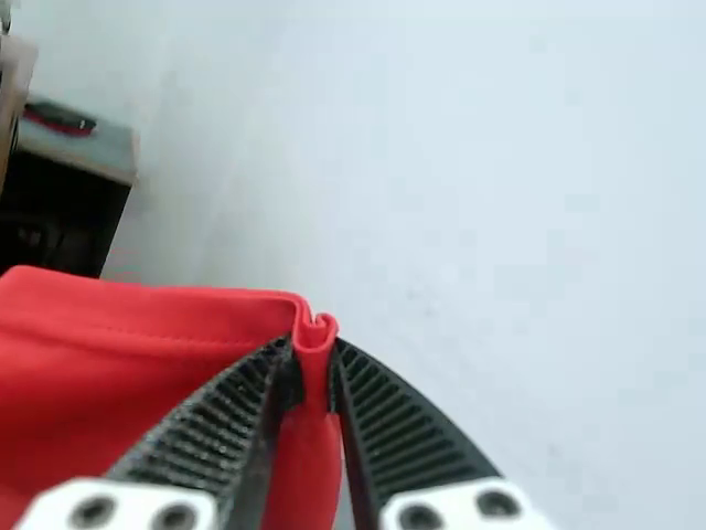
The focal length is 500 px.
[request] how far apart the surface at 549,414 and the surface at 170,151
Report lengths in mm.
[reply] 1163 millimetres.
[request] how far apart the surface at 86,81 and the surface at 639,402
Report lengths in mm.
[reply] 1450 millimetres.
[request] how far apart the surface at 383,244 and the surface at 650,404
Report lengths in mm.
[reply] 397 millimetres.
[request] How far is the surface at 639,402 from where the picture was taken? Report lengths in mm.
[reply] 424 millimetres.
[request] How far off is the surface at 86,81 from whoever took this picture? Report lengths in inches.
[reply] 53.2 inches.
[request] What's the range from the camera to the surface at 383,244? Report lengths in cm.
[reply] 73.0 centimetres.
